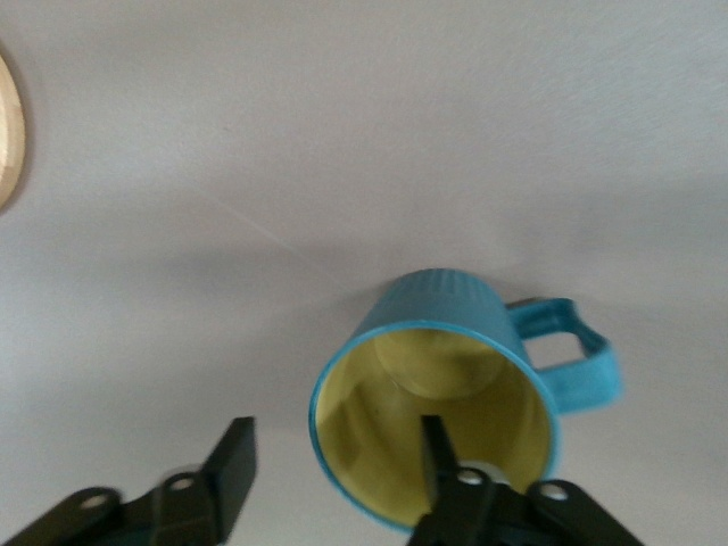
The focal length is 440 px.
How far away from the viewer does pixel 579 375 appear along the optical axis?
0.492 feet

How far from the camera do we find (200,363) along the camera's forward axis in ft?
0.90

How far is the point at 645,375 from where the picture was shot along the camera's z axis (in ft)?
0.71

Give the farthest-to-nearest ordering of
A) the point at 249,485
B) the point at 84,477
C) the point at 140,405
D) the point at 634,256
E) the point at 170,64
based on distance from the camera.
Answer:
1. the point at 84,477
2. the point at 140,405
3. the point at 170,64
4. the point at 634,256
5. the point at 249,485

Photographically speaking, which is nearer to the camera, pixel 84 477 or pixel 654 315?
pixel 654 315

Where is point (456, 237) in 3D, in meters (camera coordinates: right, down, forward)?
(0.046, -0.019, 0.224)

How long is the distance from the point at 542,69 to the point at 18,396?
15.35 inches

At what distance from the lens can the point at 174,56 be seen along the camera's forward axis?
0.23m

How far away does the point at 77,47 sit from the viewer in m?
0.24

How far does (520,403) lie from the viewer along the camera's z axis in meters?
0.19

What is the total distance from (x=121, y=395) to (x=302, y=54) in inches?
9.55

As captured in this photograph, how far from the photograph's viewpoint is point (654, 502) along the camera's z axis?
22.9 centimetres

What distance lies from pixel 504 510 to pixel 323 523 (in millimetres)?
210

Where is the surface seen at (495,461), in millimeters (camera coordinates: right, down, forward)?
(52, 75, 177)

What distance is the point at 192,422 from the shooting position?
28.4 centimetres

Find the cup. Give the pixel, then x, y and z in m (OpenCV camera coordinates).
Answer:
[438, 398], at (0.038, 0.065, 0.231)

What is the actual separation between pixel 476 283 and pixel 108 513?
16.6 centimetres

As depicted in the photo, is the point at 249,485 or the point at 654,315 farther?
the point at 654,315
